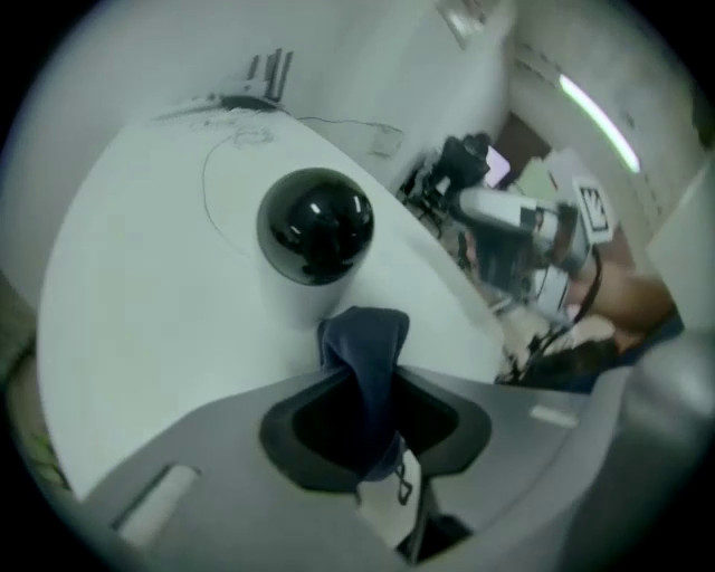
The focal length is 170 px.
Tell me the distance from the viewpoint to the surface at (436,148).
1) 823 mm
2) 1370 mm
2) 1370 mm

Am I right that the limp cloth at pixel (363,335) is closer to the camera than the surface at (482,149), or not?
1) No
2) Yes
2) Yes

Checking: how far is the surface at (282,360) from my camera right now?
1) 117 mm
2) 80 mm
1) 117 mm

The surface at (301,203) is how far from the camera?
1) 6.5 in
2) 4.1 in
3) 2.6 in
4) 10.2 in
3) 2.6 in

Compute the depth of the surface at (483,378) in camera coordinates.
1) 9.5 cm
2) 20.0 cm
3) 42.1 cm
2) 20.0 cm

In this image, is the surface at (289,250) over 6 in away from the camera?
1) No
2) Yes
1) No

